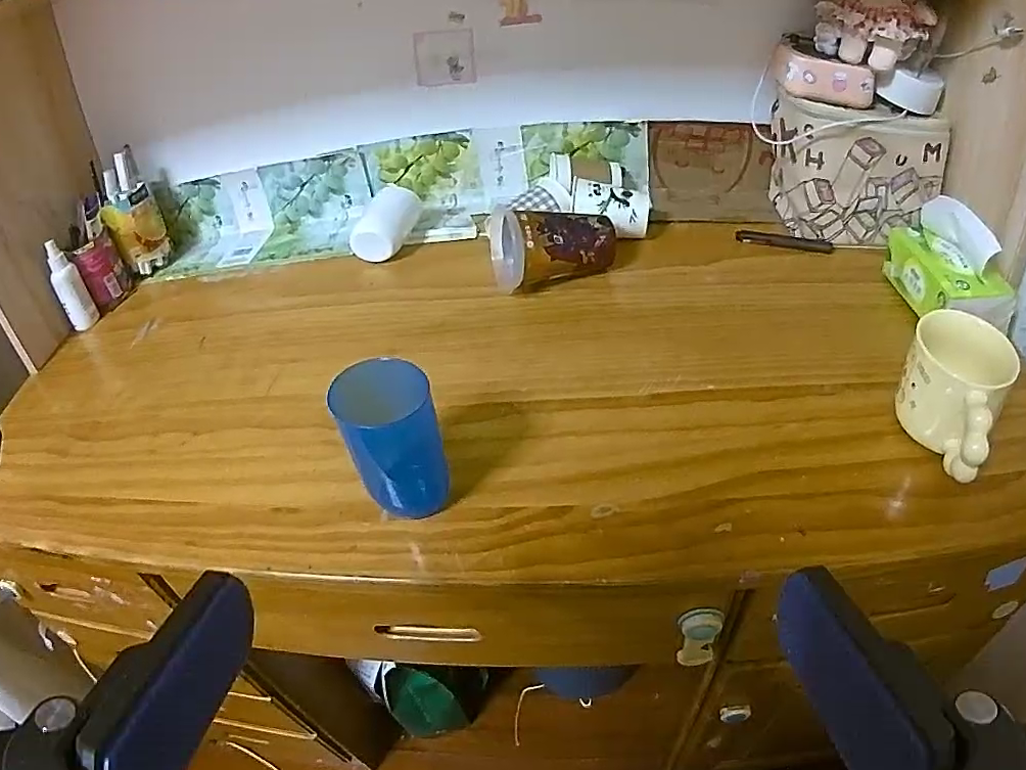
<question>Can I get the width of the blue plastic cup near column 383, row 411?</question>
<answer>60 millimeters.</answer>
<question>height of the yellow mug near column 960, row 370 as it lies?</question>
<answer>83 millimeters.</answer>
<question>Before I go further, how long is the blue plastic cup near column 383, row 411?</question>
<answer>117 millimeters.</answer>
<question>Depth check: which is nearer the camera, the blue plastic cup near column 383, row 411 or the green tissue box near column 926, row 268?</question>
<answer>The blue plastic cup.</answer>
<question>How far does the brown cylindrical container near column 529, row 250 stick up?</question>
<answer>77 millimeters.</answer>
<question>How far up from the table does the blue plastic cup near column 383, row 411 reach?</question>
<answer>103 millimeters.</answer>
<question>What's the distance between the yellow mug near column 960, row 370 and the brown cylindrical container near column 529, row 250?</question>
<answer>403 millimeters.</answer>
